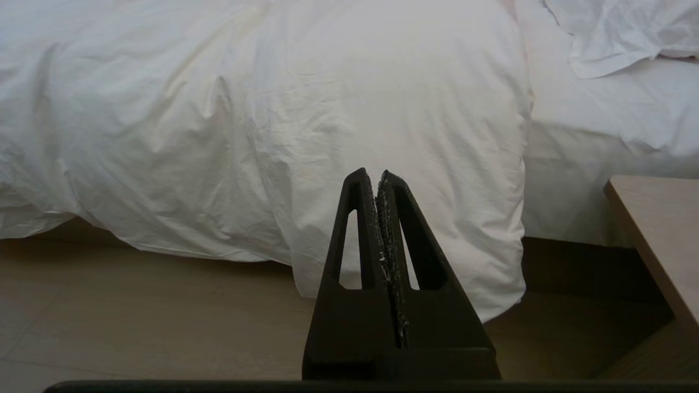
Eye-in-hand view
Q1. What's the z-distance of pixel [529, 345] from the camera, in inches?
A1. 32.2 inches

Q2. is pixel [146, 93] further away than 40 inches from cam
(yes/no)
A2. no

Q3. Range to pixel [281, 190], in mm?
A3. 517 millimetres

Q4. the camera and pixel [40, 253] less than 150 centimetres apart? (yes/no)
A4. yes

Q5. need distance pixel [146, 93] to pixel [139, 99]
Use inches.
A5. 0.5 inches

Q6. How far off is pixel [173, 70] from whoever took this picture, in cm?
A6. 55.8 centimetres

